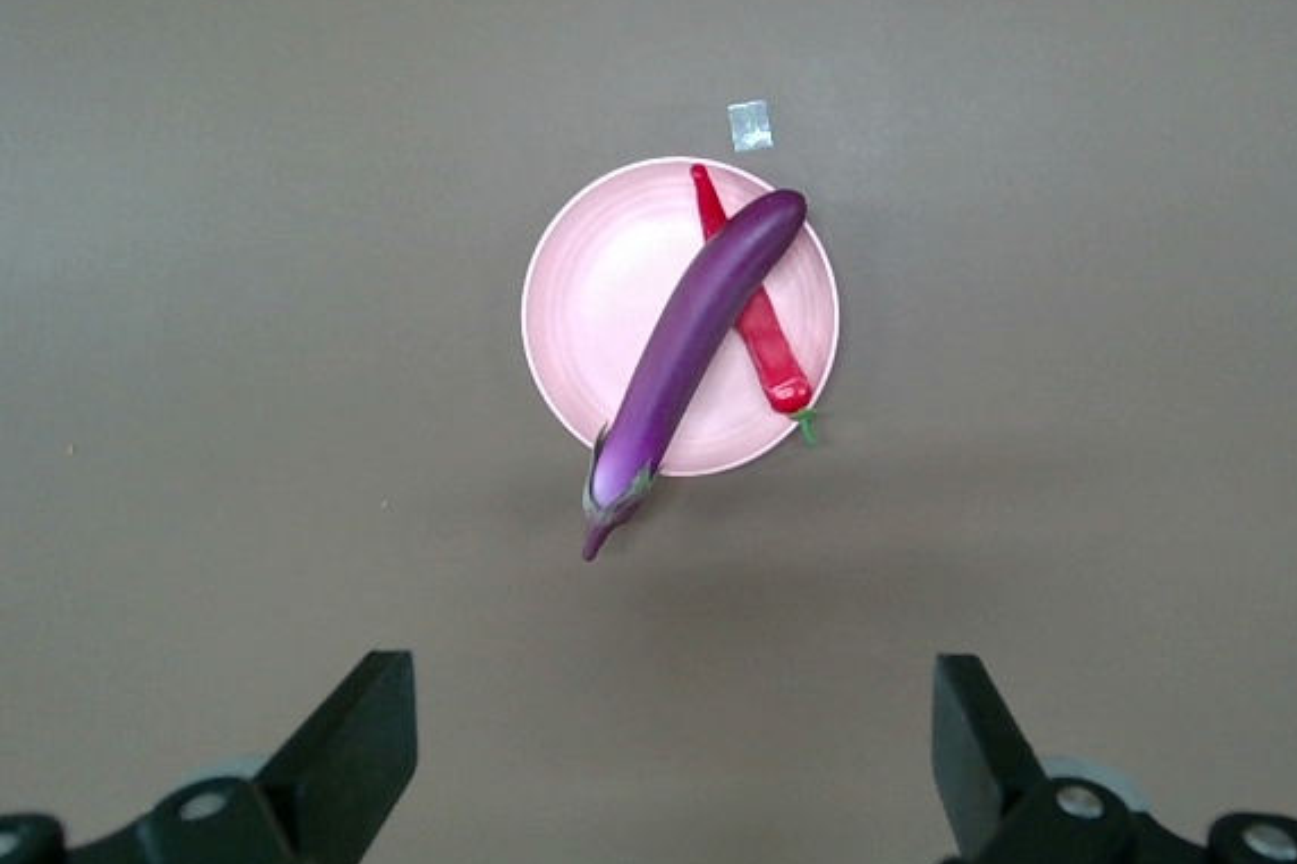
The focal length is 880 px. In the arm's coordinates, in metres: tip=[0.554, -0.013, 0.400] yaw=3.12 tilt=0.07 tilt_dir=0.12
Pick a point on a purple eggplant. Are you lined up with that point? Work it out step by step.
Purple eggplant: pixel (738, 257)
Spot straight below the gripper: (759, 383)
Error right in the picture ≈ -0.011 m
Error up in the picture ≈ 0.077 m
Picture right, in the arm's axes = (cos(yaw), sin(yaw)) = (cos(3.12), sin(3.12)) = (-1.000, 0.022)
Picture up, in the arm's axes = (-sin(yaw), cos(yaw)) = (-0.022, -1.000)
Move = error right * picture right + error up * picture up = -0.011 * (-1.000, 0.022) + 0.077 * (-0.022, -1.000) = (0.009, -0.077) m
New position = tip + move = (0.554, -0.013) + (0.009, -0.077) = (0.563, -0.090) m
Length of the move = sqrt(0.009^2 + (-0.077)^2) = 0.078 m
Lined up (within 0.02 m)? 0.078 >= 0.02, so no
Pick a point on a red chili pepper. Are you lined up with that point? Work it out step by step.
Red chili pepper: pixel (778, 370)
Spot straight below the gripper: (759, 383)
Error right in the picture ≈ 0.012 m
Error up in the picture ≈ 0.008 m
Picture right, in the arm's axes = (cos(yaw), sin(yaw)) = (cos(3.12), sin(3.12)) = (-1.000, 0.022)
Picture up, in the arm's axes = (-sin(yaw), cos(yaw)) = (-0.022, -1.000)
Move = error right * picture right + error up * picture up = 0.012 * (-1.000, 0.022) + 0.008 * (-0.022, -1.000) = (-0.012, -0.008) m
New position = tip + move = (0.554, -0.013) + (-0.012, -0.008) = (0.542, -0.021) m
Length of the move = sqrt((-0.012)^2 + (-0.008)^2) = 0.014 m
Lined up (within 0.02 m)? 0.014 < 0.02, so yes
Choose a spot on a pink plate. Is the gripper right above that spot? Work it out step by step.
Pink plate: pixel (606, 264)
Spot straight below the gripper: (759, 383)
Error right in the picture ≈ -0.098 m
Error up in the picture ≈ 0.074 m
Picture right, in the arm's axes = (cos(yaw), sin(yaw)) = (cos(3.12), sin(3.12)) = (-1.000, 0.022)
Picture up, in the arm's axes = (-sin(yaw), cos(yaw)) = (-0.022, -1.000)
Move = error right * picture right + error up * picture up = -0.098 * (-1.000, 0.022) + 0.074 * (-0.022, -1.000) = (0.096, -0.076) m
New position = tip + move = (0.554, -0.013) + (0.096, -0.076) = (0.650, -0.089) m
Length of the move = sqrt(0.096^2 + (-0.076)^2) = 0.122 m
Lined up (within 0.02 m)? 0.122 >= 0.02, so no
